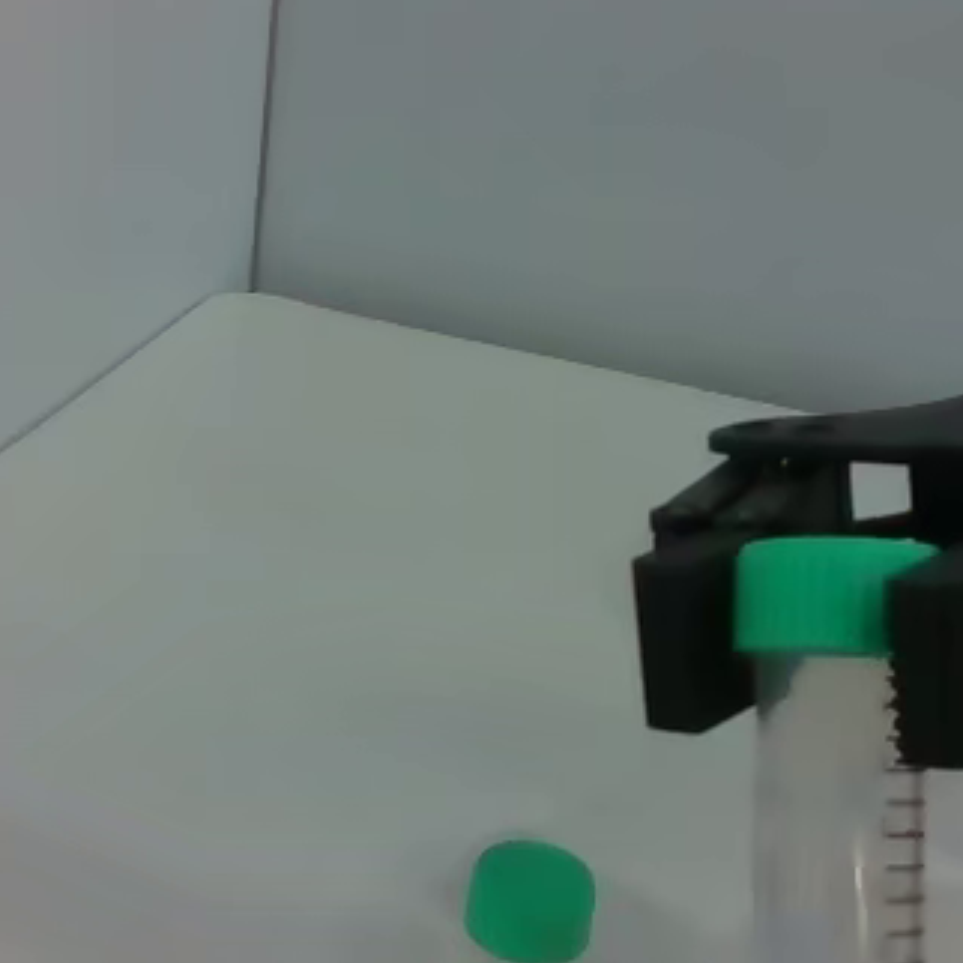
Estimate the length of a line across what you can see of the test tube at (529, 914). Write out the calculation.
Physical size ≈ 2.1 cm
Opposite edges: (470, 885), (588, 944)
Size in the image = √((588 − 470)² + (944 − 885)²) = 132 px
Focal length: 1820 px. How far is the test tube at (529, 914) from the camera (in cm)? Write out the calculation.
Depth = focal length × physical size / size in the image = 1820 × 2.1 / 132 = 29.0 cm
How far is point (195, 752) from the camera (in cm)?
52.2
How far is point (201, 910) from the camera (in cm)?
46.1
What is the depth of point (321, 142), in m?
0.835
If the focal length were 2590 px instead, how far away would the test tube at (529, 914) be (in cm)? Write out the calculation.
Depth = focal length × physical size / size in the image = 2590 × 2.1 / 132 = 41.2 cm
